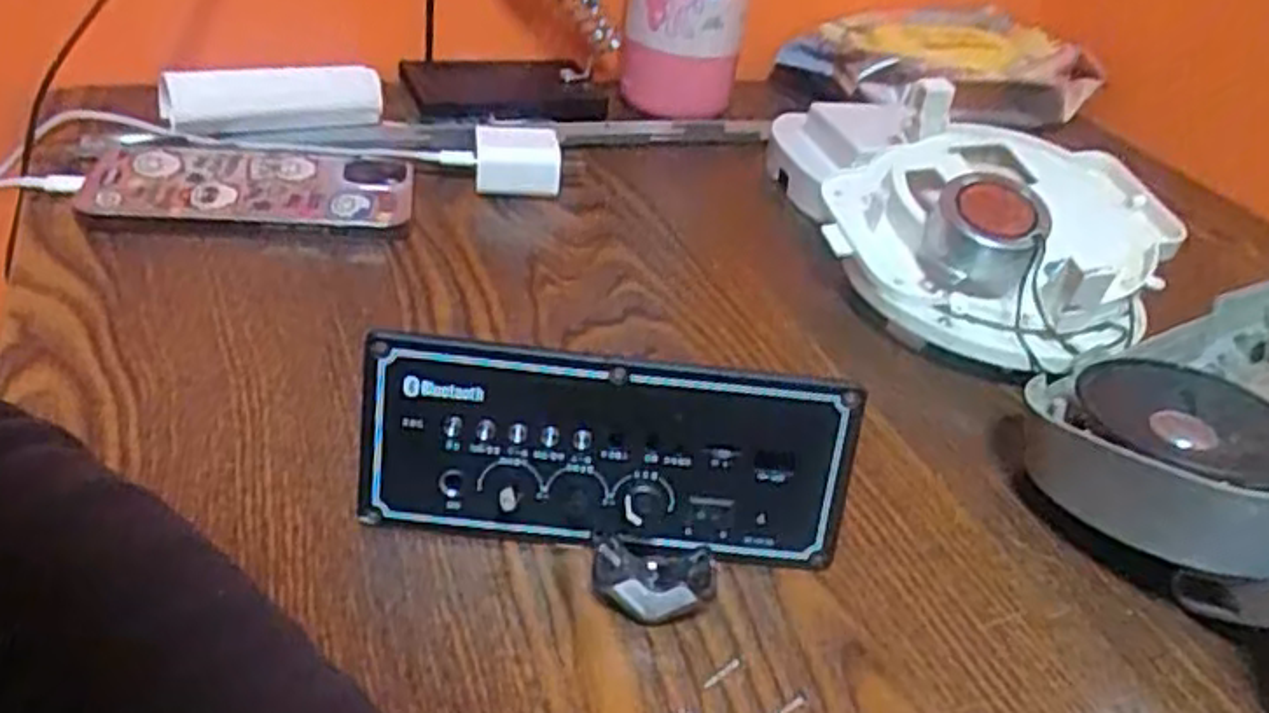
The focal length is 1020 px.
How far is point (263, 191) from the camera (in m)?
0.481
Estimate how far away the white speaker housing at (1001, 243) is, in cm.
48.3
